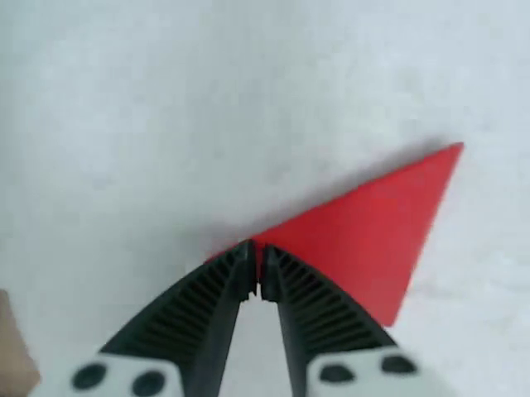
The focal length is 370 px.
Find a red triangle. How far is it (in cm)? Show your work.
Pixel: (363, 237)
Opposite edges: (356, 189), (405, 292)
Size in pixels = √((405 - 356)² + (292 - 189)²) = 114 px
Real size ≈ 4.3 cm
Distance from the camera = focal length · real size / size in pixels = 370 · 4.3 / 114 = 14.0 cm
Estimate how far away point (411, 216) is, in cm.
13.7
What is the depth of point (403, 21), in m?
0.139
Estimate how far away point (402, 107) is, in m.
0.139
